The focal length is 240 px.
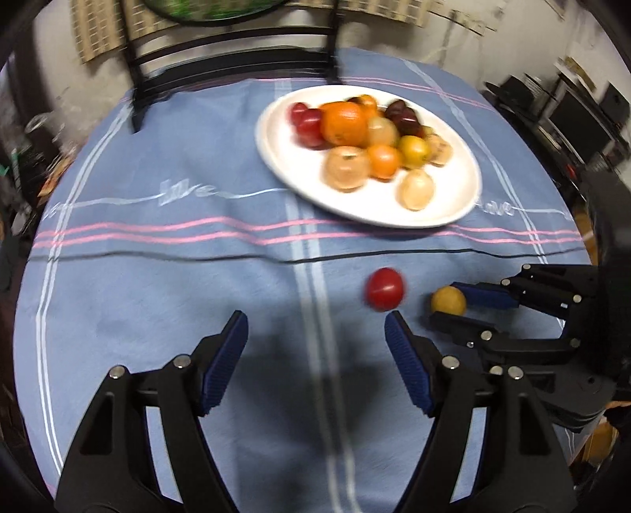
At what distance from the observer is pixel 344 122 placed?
196 mm

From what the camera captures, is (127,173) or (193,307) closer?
(193,307)

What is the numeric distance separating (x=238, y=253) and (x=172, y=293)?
0.211 ft

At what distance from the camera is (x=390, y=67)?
0.39 metres

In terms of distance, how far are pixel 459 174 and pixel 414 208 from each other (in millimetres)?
100

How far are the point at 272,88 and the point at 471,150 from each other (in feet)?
1.08

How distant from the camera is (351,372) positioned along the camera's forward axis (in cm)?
15.7

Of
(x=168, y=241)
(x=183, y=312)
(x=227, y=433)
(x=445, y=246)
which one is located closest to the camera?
(x=227, y=433)

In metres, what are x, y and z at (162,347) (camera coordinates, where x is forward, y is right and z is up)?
(0.145, -0.115, -0.073)

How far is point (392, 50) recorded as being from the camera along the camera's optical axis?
0.76m

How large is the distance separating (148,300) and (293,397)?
5.32 inches

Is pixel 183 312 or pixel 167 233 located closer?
pixel 183 312

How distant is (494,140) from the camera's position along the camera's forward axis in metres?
0.31

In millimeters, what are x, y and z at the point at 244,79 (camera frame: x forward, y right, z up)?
(334, -123, 299)

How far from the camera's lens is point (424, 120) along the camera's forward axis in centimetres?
28.2

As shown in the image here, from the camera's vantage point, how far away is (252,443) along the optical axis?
12.2 cm

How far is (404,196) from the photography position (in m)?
0.21

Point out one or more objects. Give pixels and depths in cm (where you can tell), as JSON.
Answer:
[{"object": "white plate", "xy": [461, 189], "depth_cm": 22.8}, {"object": "round table", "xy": [118, 197], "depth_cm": 20.2}, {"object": "thin black cable", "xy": [157, 257]}, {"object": "red fruit", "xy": [384, 289], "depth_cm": 16.6}, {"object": "black stand", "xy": [236, 62], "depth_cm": 29.8}, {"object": "small yellow fruit", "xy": [447, 300], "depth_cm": 15.1}]
